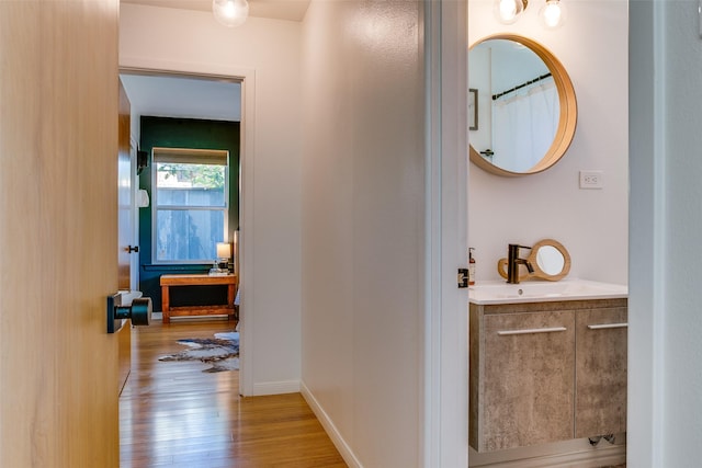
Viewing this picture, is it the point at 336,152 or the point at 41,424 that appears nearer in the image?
the point at 41,424

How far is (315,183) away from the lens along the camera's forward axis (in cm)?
293

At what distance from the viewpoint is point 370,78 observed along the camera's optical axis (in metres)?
1.96

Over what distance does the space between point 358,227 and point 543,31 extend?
149 centimetres

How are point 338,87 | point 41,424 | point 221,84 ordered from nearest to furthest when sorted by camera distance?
1. point 41,424
2. point 338,87
3. point 221,84

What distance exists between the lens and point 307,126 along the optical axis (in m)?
3.13

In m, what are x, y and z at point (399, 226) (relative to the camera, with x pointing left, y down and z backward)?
(-0.18, -0.03, -1.66)

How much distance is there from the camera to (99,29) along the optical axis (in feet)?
2.53

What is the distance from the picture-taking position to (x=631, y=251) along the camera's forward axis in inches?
28.6

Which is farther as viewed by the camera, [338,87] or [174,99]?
[174,99]

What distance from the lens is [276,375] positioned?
3291 mm

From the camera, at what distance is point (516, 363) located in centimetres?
185

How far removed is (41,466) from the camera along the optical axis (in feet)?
1.64

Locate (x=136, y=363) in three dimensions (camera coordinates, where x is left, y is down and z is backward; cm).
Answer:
(184, 111, -393)

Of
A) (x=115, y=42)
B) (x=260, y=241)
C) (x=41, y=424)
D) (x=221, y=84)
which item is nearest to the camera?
(x=41, y=424)

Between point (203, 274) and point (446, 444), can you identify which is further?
point (203, 274)

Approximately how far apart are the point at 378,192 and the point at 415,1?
701 mm

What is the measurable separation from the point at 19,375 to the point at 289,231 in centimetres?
289

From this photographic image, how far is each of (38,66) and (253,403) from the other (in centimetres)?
288

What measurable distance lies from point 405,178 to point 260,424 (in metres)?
1.86

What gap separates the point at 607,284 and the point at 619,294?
0.38m

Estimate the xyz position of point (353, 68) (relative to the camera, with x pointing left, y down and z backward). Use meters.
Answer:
(-0.01, -0.79, -2.19)

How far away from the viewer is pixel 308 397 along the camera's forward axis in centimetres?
304
